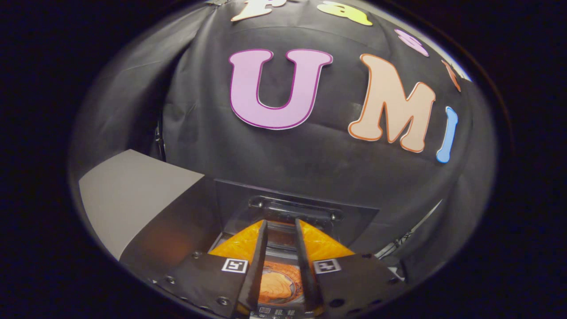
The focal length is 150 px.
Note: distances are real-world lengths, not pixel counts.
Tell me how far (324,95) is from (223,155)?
14.26 inches

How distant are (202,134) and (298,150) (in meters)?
0.316

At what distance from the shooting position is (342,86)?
303 millimetres

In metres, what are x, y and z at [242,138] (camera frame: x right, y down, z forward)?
(-0.128, -0.089, 0.402)

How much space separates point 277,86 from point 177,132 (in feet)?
1.317

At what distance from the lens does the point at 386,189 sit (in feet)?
1.363

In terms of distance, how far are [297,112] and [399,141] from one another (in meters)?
0.323

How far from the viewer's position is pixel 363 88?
0.966 feet

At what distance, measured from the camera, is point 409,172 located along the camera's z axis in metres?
0.373

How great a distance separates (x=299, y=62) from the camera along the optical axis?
28.1cm

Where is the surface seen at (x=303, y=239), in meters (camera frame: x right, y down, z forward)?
(0.014, 0.070, 0.106)

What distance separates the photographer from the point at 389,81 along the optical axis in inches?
10.15

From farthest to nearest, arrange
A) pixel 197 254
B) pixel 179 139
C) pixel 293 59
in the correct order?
pixel 179 139 > pixel 293 59 > pixel 197 254

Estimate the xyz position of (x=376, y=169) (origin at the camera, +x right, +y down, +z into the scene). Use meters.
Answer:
(0.279, 0.015, 0.389)

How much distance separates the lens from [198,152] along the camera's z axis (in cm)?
44.2

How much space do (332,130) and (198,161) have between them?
1.503ft

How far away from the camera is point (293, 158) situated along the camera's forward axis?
41.0 cm

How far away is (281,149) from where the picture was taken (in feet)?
1.320

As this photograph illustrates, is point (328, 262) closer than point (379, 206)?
Yes

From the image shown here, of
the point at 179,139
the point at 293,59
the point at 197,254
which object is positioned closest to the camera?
the point at 197,254

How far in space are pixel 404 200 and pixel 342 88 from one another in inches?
20.55

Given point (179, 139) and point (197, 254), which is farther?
point (179, 139)

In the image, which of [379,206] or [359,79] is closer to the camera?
[359,79]
